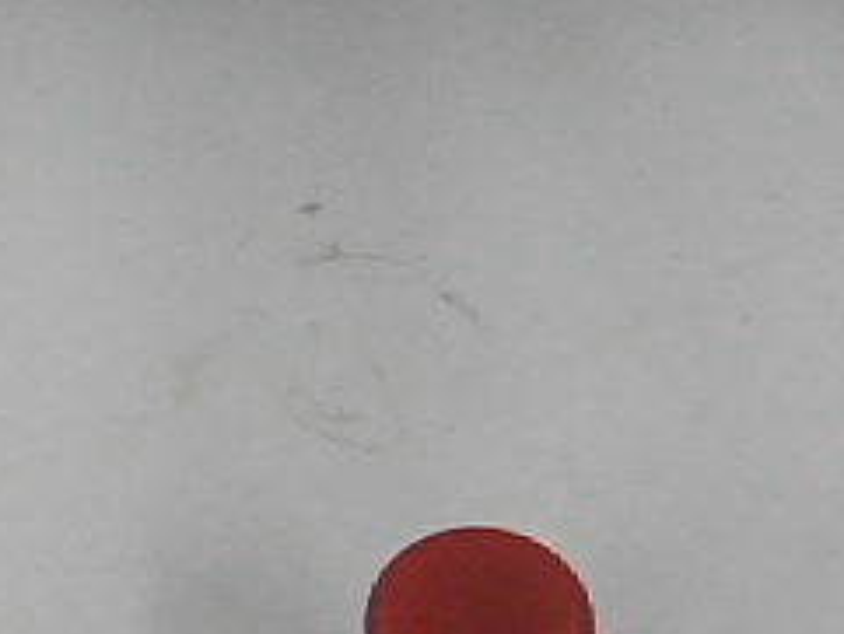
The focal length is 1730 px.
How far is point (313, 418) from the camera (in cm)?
41.2
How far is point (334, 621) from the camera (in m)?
0.376
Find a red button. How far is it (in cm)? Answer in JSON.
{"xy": [478, 618], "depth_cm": 28.7}
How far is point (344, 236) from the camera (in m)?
0.451
